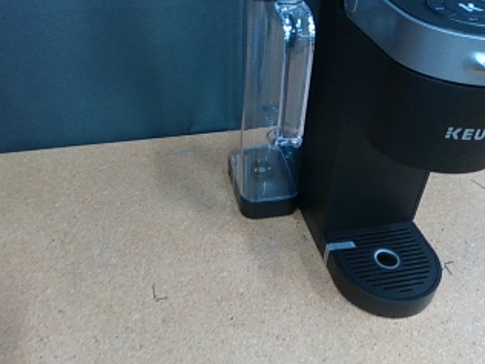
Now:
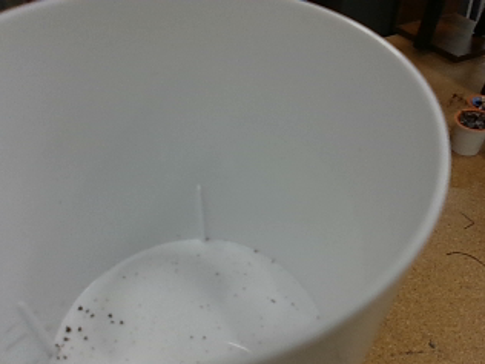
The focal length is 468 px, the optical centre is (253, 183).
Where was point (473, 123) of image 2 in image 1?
out of view
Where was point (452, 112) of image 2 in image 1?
out of view
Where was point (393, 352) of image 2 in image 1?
out of view
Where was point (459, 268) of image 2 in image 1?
out of view
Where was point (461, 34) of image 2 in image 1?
out of view
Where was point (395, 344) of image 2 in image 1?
out of view
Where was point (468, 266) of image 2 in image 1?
out of view
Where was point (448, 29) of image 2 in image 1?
out of view
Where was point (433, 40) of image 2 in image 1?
out of view
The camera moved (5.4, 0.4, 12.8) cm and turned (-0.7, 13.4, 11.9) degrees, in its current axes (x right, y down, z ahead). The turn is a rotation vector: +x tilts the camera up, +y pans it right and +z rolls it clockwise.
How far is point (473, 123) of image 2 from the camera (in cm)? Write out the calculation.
Same point in image 1: out of view, so can't triangulate
Depth by eye ≈ 57.9 cm
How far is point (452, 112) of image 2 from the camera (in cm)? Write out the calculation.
Same point in image 1: out of view, so can't triangulate
Depth by eye ≈ 67.4 cm
